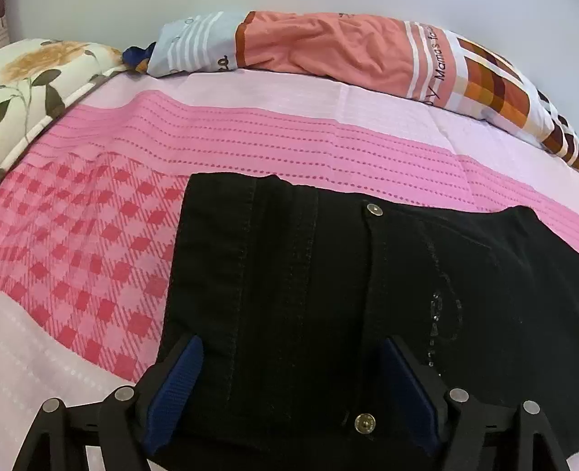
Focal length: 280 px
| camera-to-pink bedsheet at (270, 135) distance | 28.2 cm |
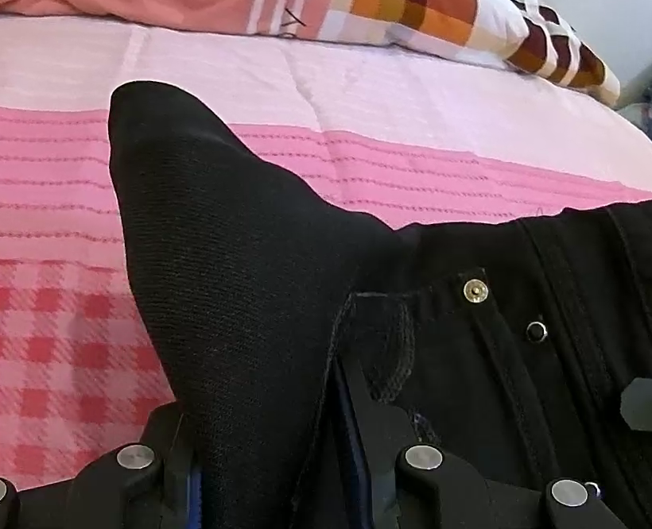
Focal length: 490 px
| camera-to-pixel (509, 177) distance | 43.5 cm |
